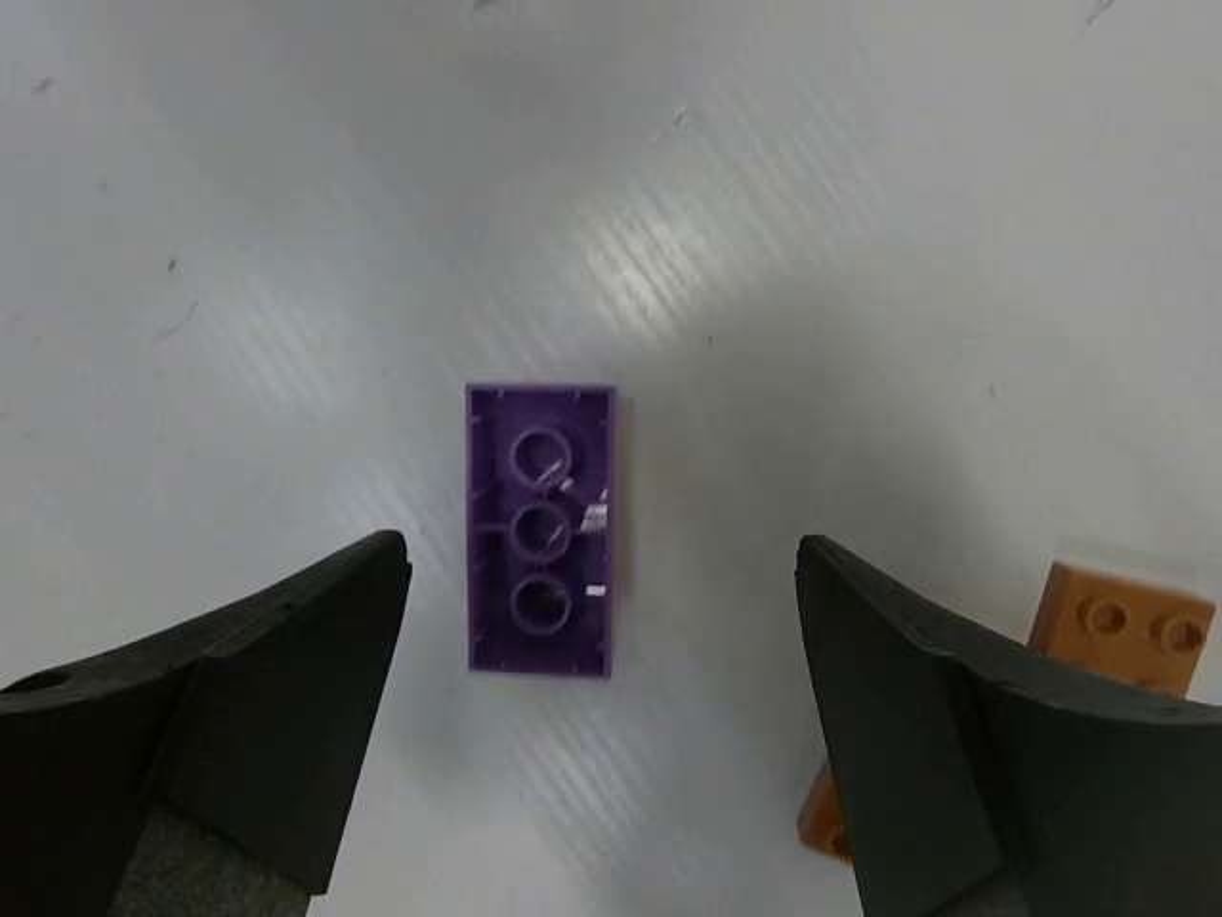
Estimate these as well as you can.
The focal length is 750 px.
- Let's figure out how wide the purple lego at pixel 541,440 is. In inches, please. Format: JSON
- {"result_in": 1.2}
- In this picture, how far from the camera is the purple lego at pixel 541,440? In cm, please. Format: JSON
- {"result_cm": 15.9}
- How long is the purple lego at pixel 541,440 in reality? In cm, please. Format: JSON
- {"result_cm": 6.2}
